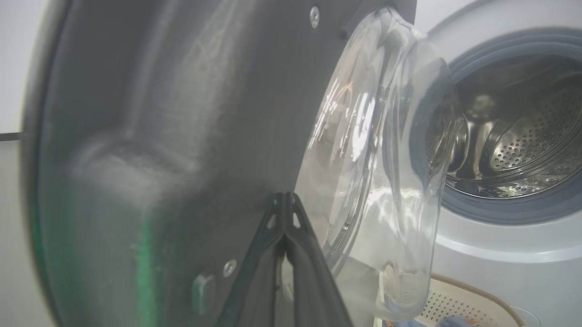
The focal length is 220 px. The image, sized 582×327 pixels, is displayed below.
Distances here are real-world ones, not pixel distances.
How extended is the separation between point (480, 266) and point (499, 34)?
1.408 ft

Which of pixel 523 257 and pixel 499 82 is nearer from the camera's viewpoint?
pixel 523 257

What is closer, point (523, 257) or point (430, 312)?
point (523, 257)

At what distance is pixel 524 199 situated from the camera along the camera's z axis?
0.387 meters

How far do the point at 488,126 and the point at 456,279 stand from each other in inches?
15.41

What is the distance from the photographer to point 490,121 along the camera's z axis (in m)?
0.565

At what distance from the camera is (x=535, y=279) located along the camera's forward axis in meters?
0.397

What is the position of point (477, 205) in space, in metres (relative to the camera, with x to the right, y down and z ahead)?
(0.359, 0.092, 0.423)

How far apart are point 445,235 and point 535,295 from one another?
0.193 meters

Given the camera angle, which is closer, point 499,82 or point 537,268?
point 537,268

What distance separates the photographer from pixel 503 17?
0.948 feet

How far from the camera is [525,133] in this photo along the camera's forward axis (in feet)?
1.781

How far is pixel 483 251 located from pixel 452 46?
1.308 feet

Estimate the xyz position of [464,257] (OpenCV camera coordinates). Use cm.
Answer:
(35.8, 20.6, 45.3)

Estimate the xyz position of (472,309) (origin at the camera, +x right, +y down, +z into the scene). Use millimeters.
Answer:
(396, 332, 470)

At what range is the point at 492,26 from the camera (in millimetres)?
300

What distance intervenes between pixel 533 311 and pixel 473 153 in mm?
377

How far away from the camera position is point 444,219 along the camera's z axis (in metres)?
0.458

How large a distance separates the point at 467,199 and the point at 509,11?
0.322 m

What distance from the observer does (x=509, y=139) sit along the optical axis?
22.17 inches

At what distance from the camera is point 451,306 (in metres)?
0.491
